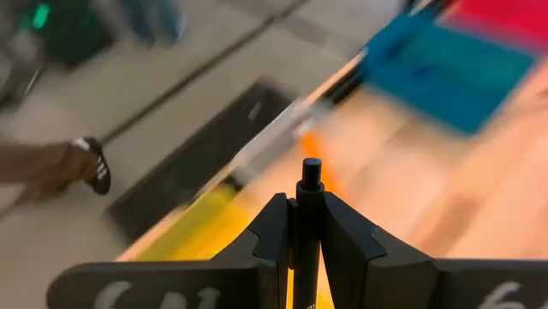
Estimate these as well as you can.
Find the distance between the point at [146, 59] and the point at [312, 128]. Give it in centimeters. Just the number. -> 202.5
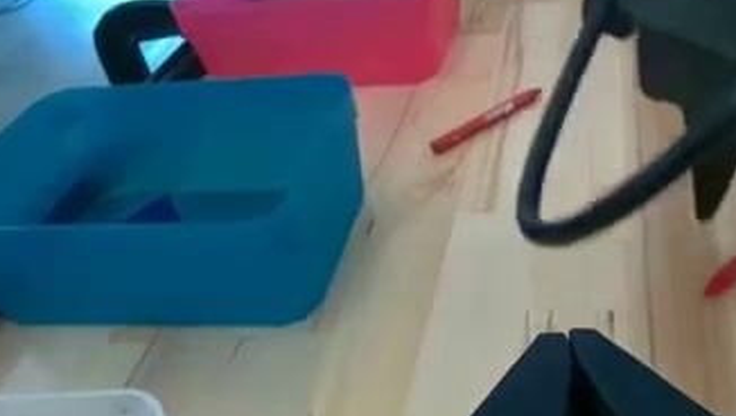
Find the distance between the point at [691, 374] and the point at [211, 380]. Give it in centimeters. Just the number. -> 20.3
